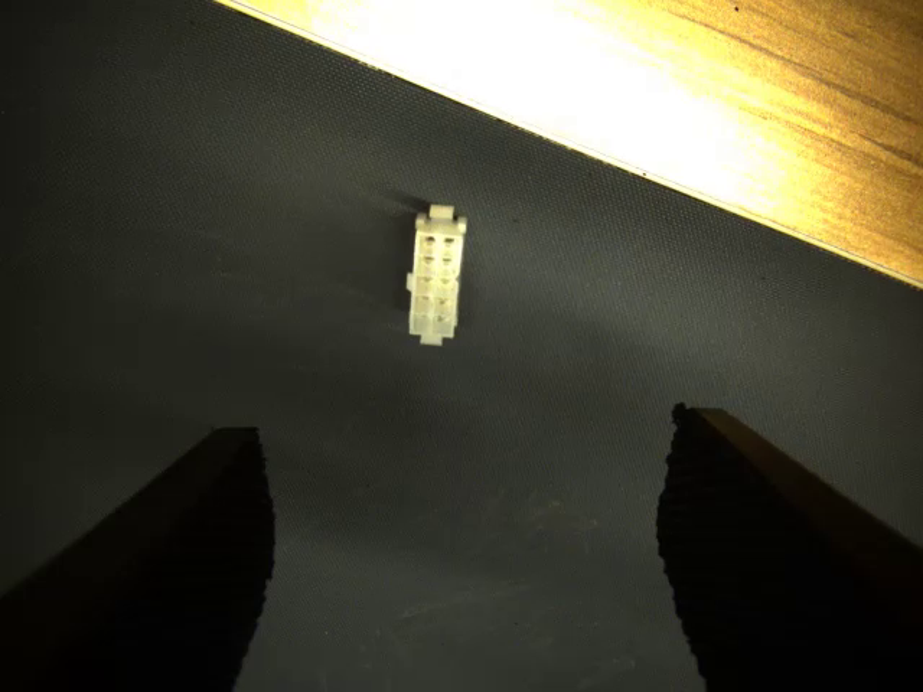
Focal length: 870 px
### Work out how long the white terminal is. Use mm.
29

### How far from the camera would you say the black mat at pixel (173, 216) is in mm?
182

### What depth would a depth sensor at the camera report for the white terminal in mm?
180

